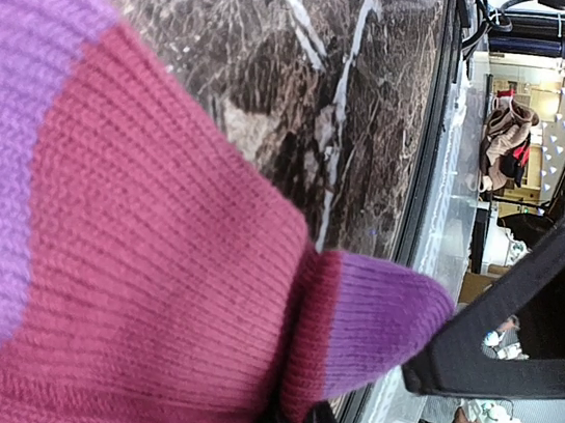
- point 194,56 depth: 6.0 centimeters
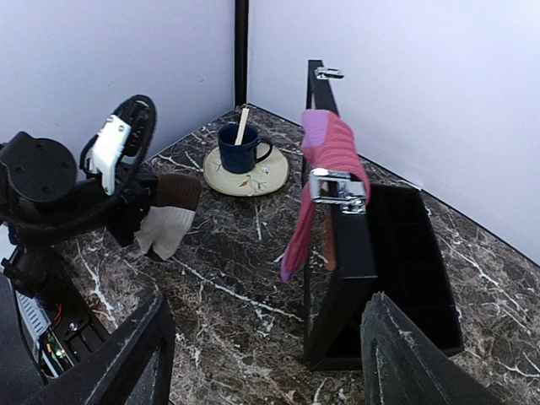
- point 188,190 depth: 36.8 centimeters
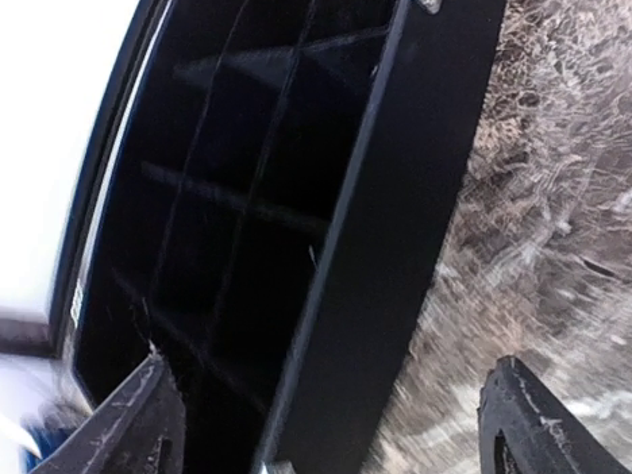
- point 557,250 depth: 17.8 centimeters
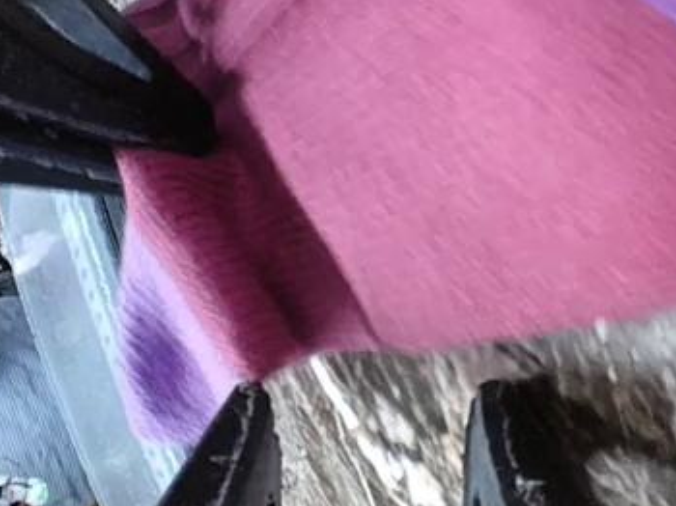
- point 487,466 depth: 7.1 centimeters
